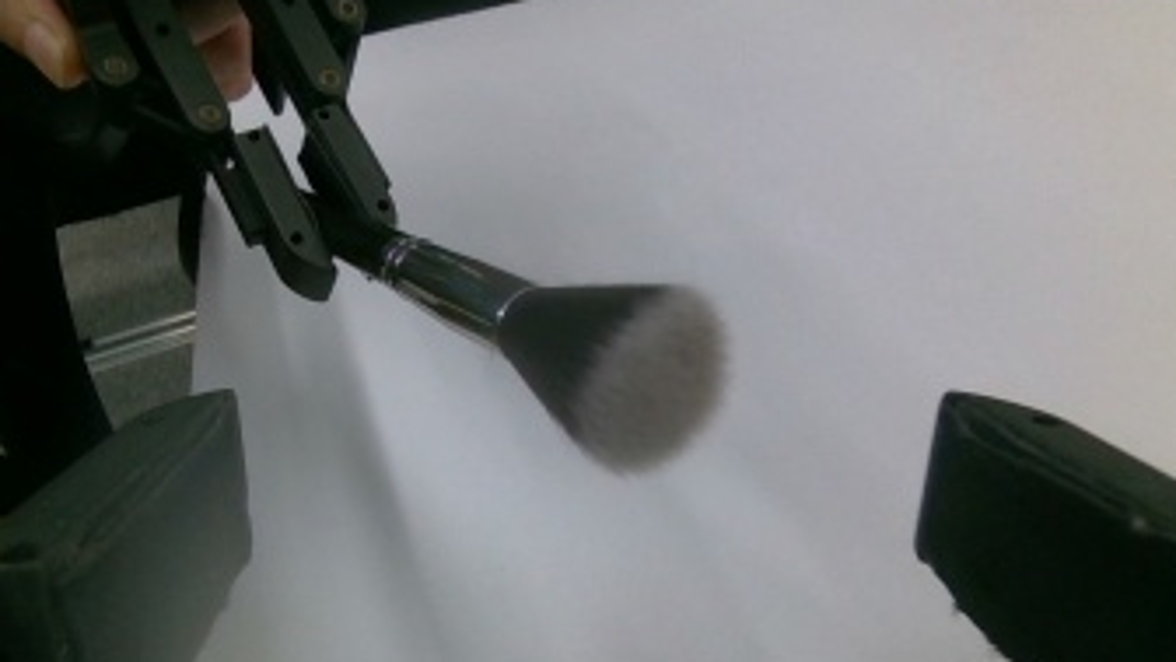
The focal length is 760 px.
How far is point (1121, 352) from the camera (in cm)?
23.5
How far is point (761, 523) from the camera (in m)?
0.211
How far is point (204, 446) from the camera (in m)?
0.081
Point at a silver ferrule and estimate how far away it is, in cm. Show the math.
Pixel: (467, 292)
Edge pixels: (435, 314), (464, 258)
Apparent span = sqrt((464 - 435)**2 + (314 - 258)**2) = 63 px
Actual span ~ 1.1 cm
Depth = focal length * actual span / apparent span = 760 * 1.1 / 63 = 13.3 cm
